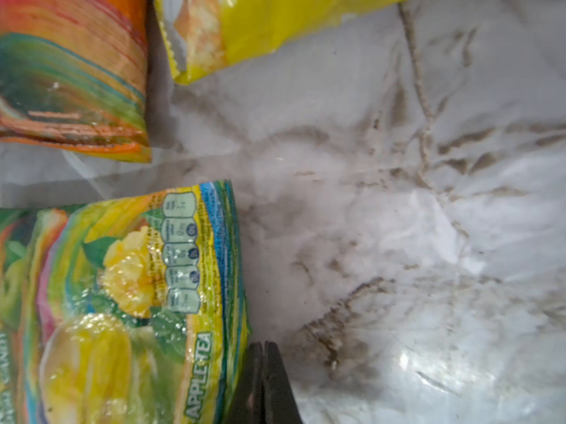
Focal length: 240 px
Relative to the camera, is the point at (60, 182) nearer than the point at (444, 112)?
No
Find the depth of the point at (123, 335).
0.071 m
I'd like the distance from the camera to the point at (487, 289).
0.087 m
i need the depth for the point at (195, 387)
0.069 m
